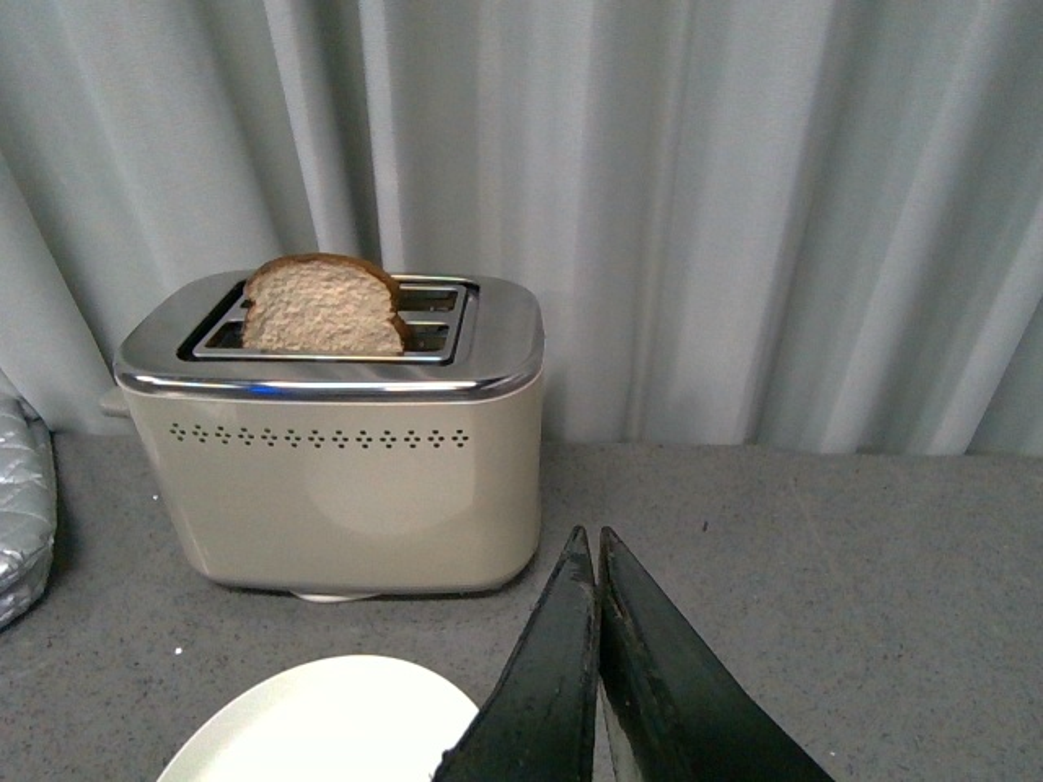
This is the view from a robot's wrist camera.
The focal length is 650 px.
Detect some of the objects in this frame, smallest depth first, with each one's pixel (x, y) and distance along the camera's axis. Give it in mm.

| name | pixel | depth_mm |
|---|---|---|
| white plate | [357, 717] | 376 |
| beige toaster | [416, 471] | 379 |
| bread slice | [321, 303] | 386 |
| silver quilted fabric | [28, 523] | 446 |
| white curtain | [810, 225] | 537 |

